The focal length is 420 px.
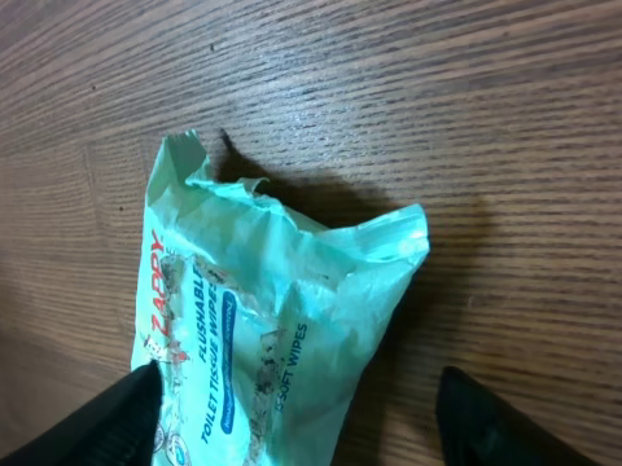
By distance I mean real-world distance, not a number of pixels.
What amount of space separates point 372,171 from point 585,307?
0.178ft

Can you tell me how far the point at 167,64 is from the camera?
13.1 cm

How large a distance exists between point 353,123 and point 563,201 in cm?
4.9

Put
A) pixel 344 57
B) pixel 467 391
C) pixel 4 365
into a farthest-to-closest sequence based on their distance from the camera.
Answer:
pixel 4 365 → pixel 344 57 → pixel 467 391

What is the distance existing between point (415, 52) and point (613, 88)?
38 mm

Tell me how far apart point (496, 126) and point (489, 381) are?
0.06m

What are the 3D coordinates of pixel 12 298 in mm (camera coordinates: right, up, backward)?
(-169, -37, -231)

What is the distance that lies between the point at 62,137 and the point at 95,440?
0.15 meters

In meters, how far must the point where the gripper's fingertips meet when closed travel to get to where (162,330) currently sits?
0.04

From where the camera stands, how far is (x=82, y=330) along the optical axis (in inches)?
7.82

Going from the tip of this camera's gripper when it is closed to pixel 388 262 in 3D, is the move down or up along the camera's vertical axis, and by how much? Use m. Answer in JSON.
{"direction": "up", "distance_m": 0.029}

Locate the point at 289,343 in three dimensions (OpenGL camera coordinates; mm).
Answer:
(-4, -22, -84)

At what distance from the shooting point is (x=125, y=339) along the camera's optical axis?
18.1cm

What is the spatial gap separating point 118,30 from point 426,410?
15.3cm

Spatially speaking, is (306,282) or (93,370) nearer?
(306,282)

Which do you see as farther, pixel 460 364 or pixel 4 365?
pixel 4 365

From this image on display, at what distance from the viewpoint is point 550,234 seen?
0.289 ft

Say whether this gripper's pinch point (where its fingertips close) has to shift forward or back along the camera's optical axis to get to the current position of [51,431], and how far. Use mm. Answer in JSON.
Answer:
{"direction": "back", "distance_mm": 32}

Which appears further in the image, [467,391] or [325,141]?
[325,141]

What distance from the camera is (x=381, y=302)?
0.275 ft

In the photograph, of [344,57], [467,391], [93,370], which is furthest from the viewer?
[93,370]

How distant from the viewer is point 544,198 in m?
0.09

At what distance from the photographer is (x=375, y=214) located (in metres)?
0.11

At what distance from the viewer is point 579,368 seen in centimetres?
9.0

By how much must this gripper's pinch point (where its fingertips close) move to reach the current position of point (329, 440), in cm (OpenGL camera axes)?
(0.7, -1.3, -0.1)

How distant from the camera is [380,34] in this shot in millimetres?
96

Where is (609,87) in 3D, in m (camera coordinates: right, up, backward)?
(0.055, 0.027, -0.078)
